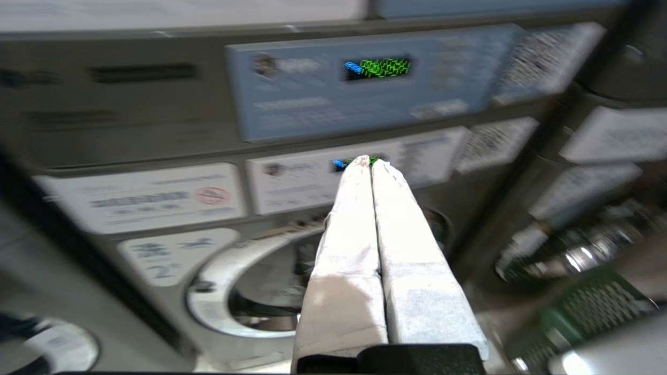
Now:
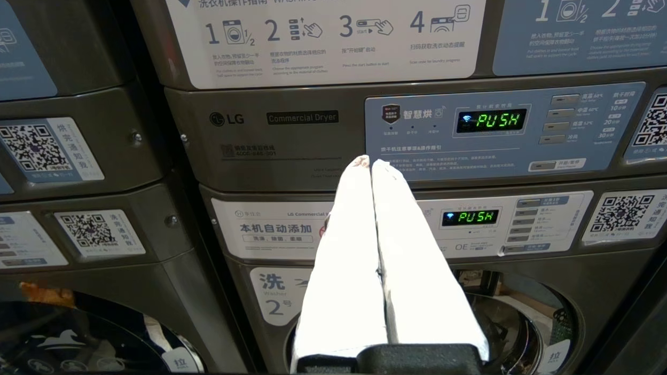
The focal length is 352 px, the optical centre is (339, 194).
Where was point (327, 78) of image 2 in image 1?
[169, 20]
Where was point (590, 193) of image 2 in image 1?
[461, 128]
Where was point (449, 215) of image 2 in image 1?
[335, 162]
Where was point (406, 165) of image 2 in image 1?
[286, 119]
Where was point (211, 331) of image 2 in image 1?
[88, 305]
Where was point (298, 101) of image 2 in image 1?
[133, 52]
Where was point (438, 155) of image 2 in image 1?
[320, 107]
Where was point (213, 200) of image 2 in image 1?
[41, 177]
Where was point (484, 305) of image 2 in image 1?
hidden
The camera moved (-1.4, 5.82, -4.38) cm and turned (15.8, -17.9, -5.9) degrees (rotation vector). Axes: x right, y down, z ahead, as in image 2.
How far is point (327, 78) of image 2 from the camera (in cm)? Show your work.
Match in image 1: (169, 20)
Lens distortion: small
Without the rotation = (169, 20) rotated by (-15.8, 17.9, 5.9) degrees = (310, 130)
Disparity in y = 130 − 78 = 52 px
Pixels from centre = 130 − 194 = -64 px
Depth = (focal length × move down − pixels from centre × move ahead) / disparity = (352 × 5.82 − (-64) × (-4.38)) / 52 = (2048.64 − 280.32) / 52 = 1768.32 / 52 = 34.0 cm
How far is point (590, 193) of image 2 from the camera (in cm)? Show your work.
Match in image 1: (461, 128)
Lens distortion: small
Without the rotation = (461, 128) rotated by (-15.8, 17.9, 5.9) degrees = (605, 245)
Disparity in y = 245 − 193 = 52 px
Pixels from centre = 245 − 194 = 51 px
Depth = (focal length × move down − pixels from centre × move ahead) / disparity = (352 × 5.82 − 51 × (-4.38)) / 52 = (2048.64 − (-223.38)) / 52 = 2272.02 / 52 = 43.7 cm
